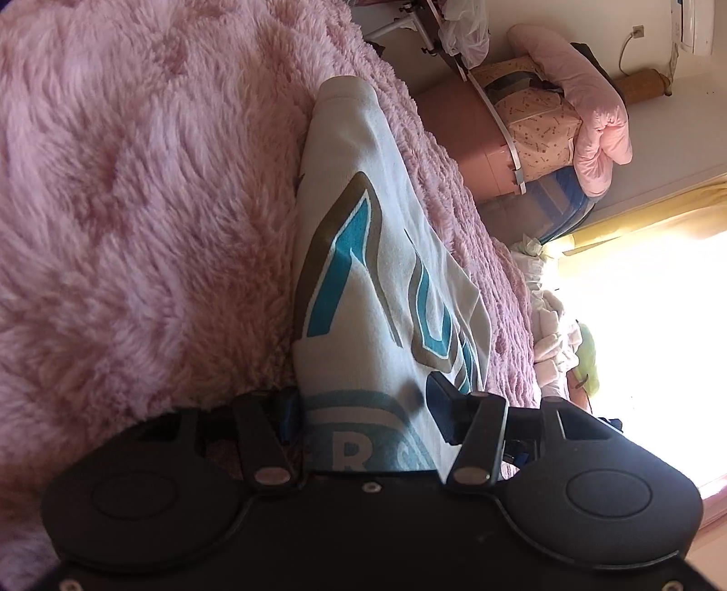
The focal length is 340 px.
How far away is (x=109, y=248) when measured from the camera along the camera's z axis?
0.069 m

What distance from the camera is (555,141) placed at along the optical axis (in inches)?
43.70

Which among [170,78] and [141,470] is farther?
[170,78]

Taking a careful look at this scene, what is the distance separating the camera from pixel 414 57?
1249mm

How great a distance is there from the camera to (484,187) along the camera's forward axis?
4.575 ft

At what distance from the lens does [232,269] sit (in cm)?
11.3

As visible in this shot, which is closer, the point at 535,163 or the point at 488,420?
the point at 488,420

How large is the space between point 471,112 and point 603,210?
825 millimetres

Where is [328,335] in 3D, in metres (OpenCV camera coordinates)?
(-0.016, 0.013, 0.117)

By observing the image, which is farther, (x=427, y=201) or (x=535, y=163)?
(x=535, y=163)

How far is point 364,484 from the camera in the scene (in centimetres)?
6.0

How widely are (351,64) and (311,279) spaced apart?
0.294 meters

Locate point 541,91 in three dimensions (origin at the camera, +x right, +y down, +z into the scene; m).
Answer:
(0.671, -0.821, 1.050)

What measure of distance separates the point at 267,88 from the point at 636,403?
2.207 m

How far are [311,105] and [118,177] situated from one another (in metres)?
0.146

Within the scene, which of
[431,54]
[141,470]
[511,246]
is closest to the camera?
[141,470]

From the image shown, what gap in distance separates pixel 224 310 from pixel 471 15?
48.71 inches

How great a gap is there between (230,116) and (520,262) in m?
1.436

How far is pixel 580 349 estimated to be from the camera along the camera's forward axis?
1.435 metres

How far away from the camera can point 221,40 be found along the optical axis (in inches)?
4.73

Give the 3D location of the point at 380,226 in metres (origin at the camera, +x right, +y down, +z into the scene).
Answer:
(0.003, -0.034, 0.159)

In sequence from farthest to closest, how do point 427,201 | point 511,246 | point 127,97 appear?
point 511,246, point 427,201, point 127,97

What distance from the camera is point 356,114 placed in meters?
0.168
